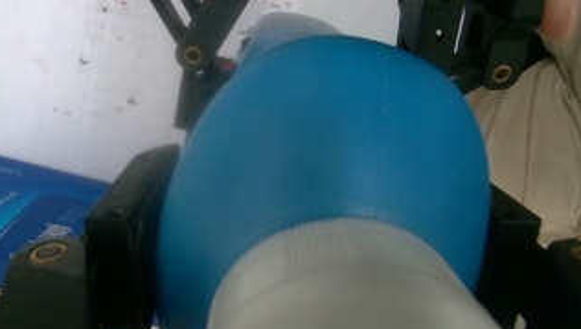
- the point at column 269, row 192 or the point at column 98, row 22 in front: point at column 269, row 192
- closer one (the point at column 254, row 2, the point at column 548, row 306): point at column 548, row 306
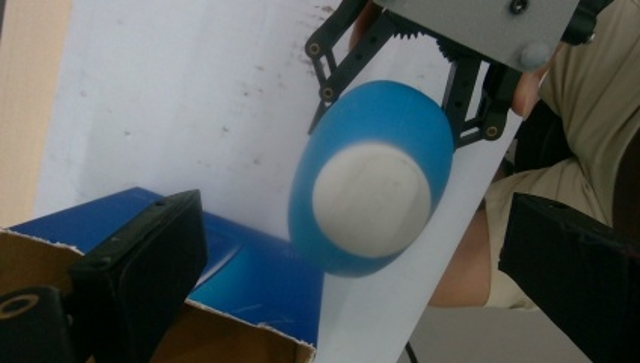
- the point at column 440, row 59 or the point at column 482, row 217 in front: point at column 440, row 59
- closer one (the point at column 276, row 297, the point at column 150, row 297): point at column 150, row 297
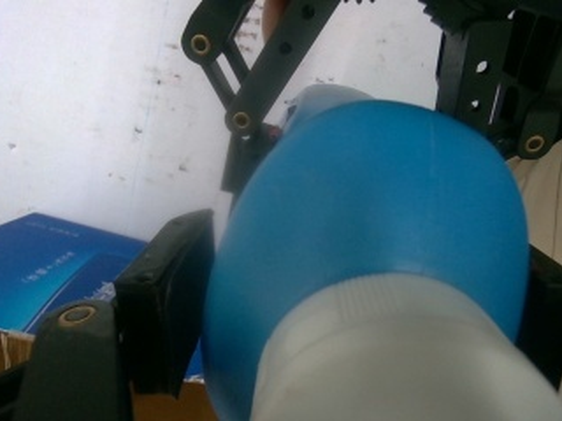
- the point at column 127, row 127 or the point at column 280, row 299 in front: point at column 280, row 299
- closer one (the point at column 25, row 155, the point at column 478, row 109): point at column 478, row 109
